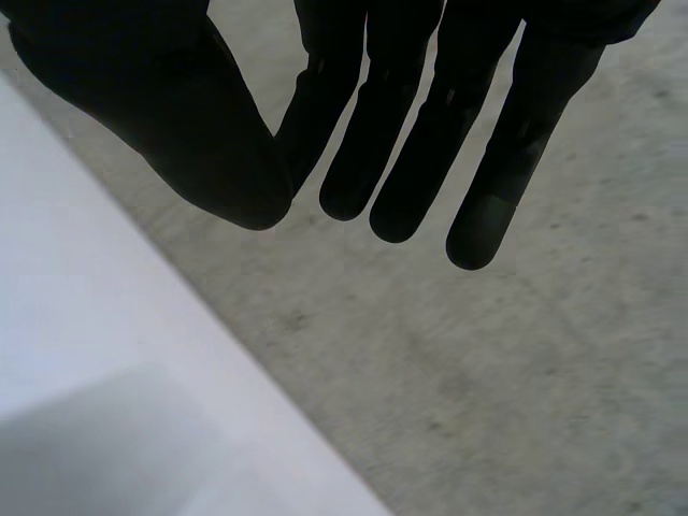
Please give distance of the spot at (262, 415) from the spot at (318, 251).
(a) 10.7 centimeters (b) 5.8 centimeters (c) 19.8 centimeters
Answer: (c)
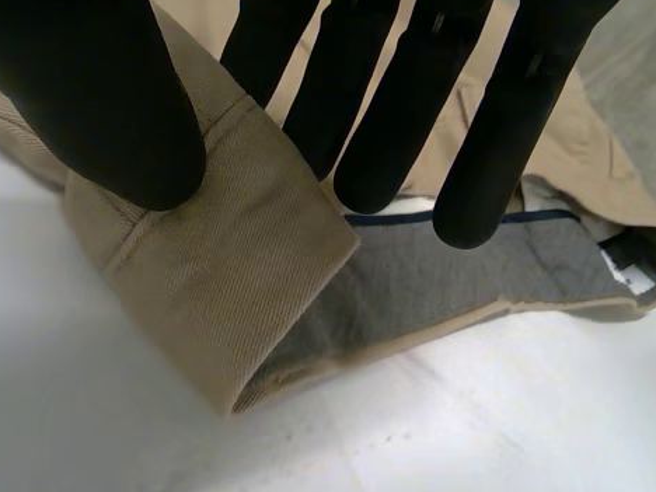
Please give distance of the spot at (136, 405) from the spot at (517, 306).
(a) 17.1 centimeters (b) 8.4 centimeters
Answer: (a)
